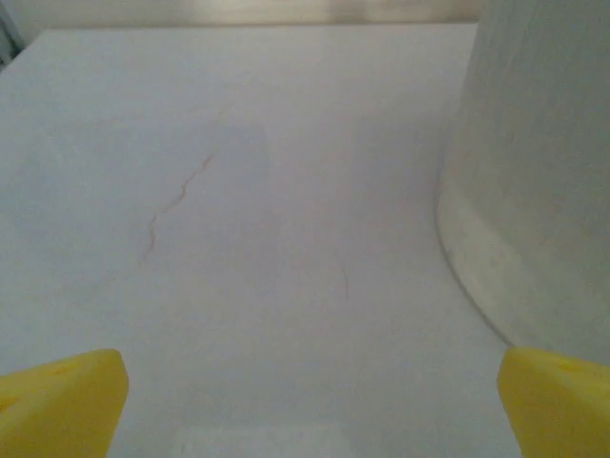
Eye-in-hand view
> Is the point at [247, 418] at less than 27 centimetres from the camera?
yes
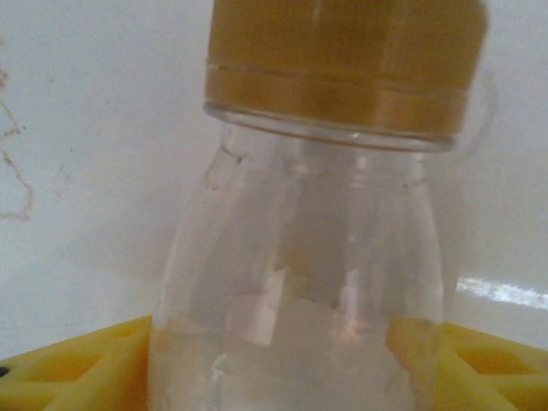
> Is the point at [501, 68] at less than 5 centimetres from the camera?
no
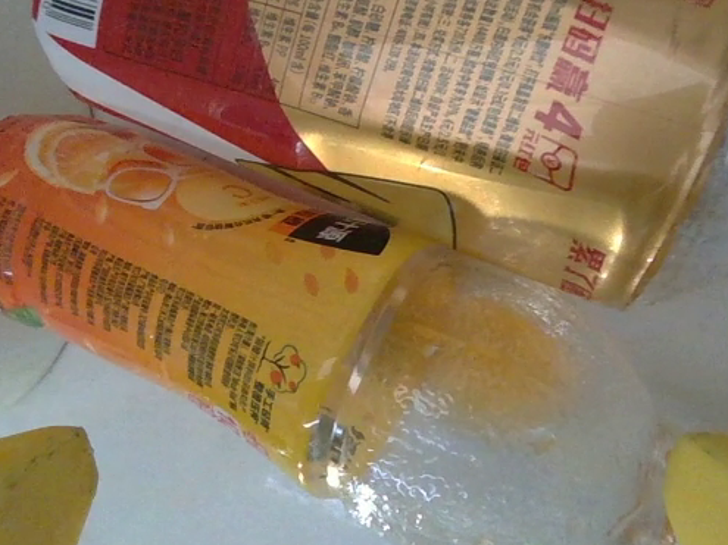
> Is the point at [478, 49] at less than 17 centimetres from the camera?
yes
